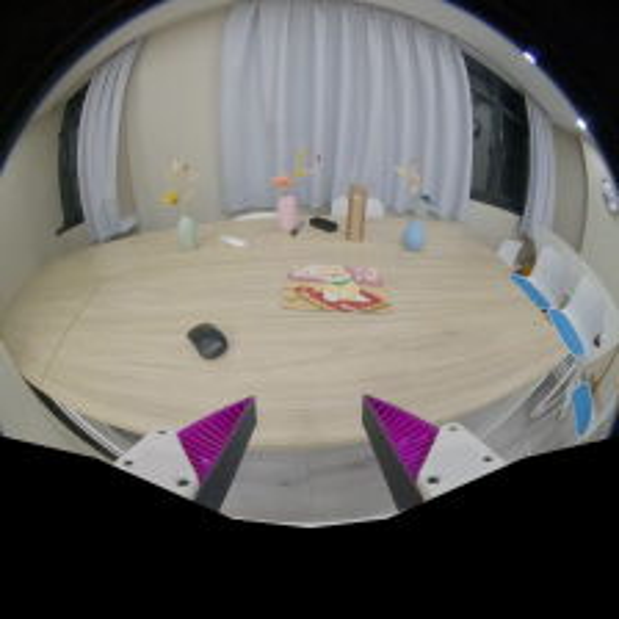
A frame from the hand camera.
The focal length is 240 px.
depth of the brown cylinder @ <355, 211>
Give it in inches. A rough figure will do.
31in.
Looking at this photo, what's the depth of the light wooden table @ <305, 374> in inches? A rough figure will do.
16in.
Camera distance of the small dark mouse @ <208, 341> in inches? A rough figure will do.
17in.
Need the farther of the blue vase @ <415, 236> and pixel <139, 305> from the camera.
The blue vase @ <415, 236>.
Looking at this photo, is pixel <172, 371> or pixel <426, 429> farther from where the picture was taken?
Pixel <172, 371>.
